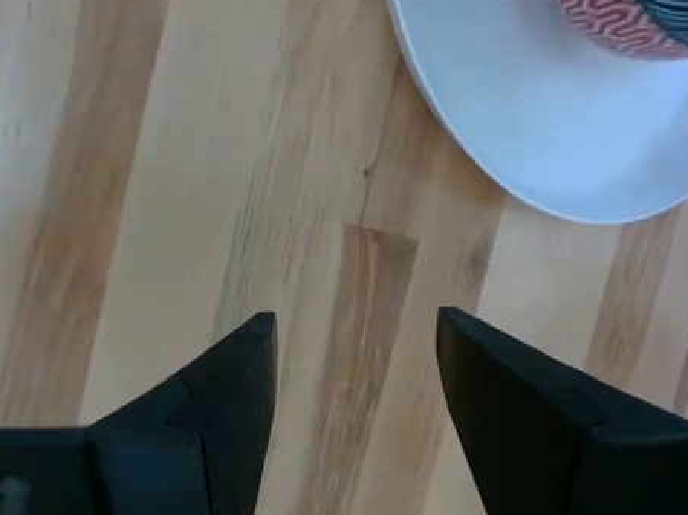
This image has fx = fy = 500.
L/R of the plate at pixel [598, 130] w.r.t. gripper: right
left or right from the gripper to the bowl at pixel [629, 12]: right
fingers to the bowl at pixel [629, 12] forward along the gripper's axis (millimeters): 103
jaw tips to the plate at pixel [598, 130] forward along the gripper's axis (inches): 6.7
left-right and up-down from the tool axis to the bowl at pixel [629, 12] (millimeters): 108 right and 74 up
